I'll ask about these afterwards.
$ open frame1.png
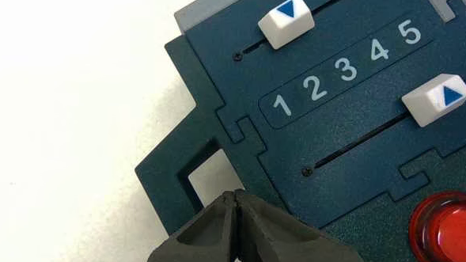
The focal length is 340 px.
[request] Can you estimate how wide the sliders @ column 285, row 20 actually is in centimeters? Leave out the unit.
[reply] 1.9
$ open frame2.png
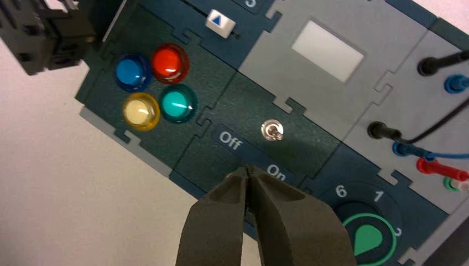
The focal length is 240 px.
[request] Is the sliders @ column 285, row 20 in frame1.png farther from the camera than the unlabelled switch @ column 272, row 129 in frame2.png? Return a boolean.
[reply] false
